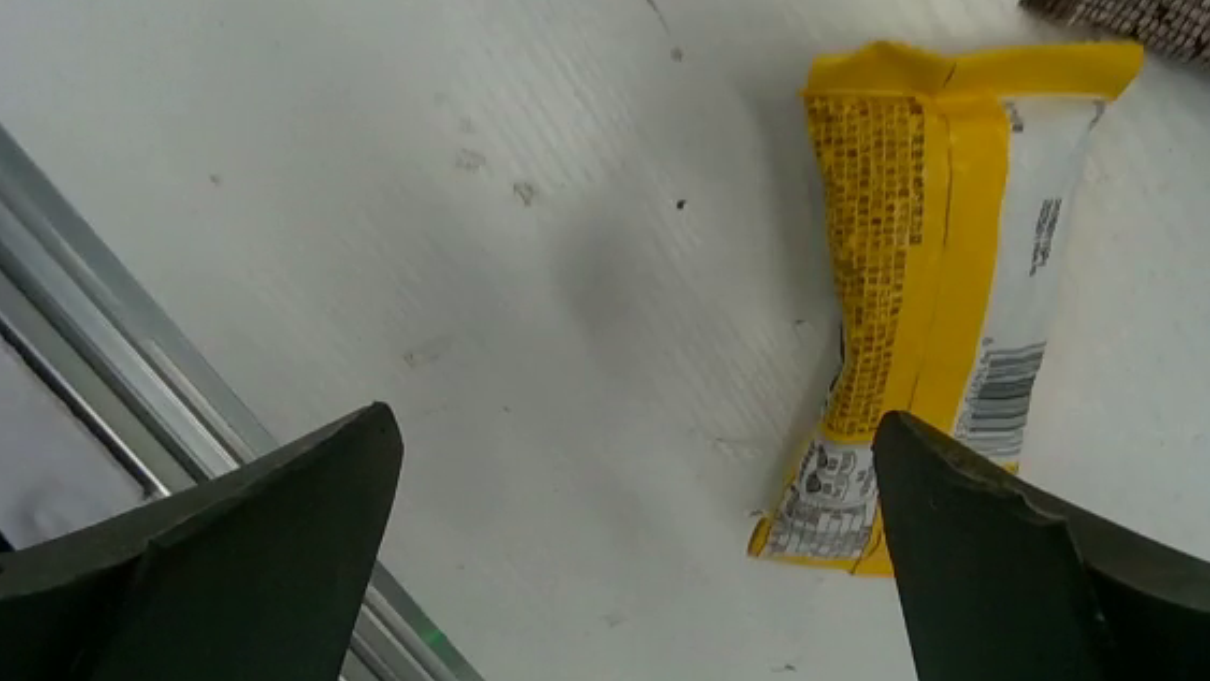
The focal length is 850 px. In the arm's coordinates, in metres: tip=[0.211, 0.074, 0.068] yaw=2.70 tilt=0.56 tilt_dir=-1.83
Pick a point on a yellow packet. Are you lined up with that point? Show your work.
Yellow packet: pixel (951, 157)
Going straight down, the gripper lands at: (672, 321)
Gap right in the picture ≈ 0.055 m
Gap up in the picture ≈ 0.045 m
Picture right, in the arm's axes = (cos(yaw), sin(yaw)) = (cos(2.70), sin(2.70)) = (-0.904, 0.427)
Picture up, in the arm's axes = (-sin(yaw), cos(yaw)) = (-0.427, -0.904)
Move = gap right × picture right + gap up × picture up = 0.055 × (-0.904, 0.427) + 0.045 × (-0.427, -0.904) = (-0.069, -0.017) m
Goal = tip + move = (0.211, 0.074) + (-0.069, -0.017) = (0.142, 0.057) m
Length of the move = √((-0.069)² + (-0.017)²) = 0.071 m
Lined up (within 0.02 m)? 0.071 ≥ 0.02, so no
